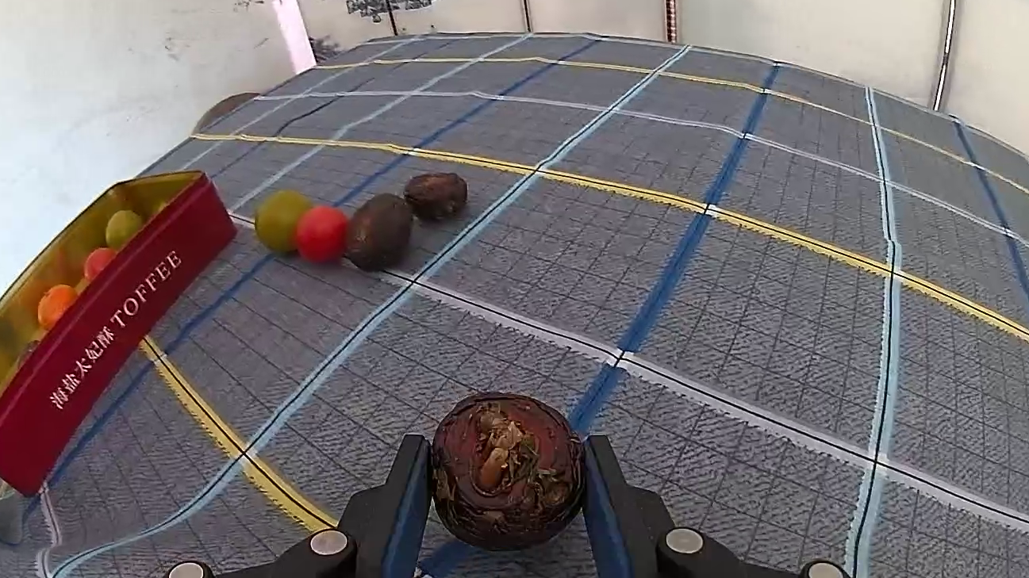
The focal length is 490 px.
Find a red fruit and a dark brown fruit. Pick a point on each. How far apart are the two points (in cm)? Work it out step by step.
Red fruit: at (320, 231), depth ≈ 23.2 cm
Dark brown fruit: at (505, 453), depth ≈ 10.5 cm
Difference in the image plane ≈ 12.0 cm
Depth difference = 23.2 - 10.5 = 12.7 cm
Straight-line distance = √(difference in the image plane² + depth difference²) = √(12.0² + 12.7²) = 17.5 cm
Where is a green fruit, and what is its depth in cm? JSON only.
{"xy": [276, 216], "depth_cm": 24.5}
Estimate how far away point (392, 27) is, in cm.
132.5
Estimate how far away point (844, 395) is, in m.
0.15
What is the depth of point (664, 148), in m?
0.29
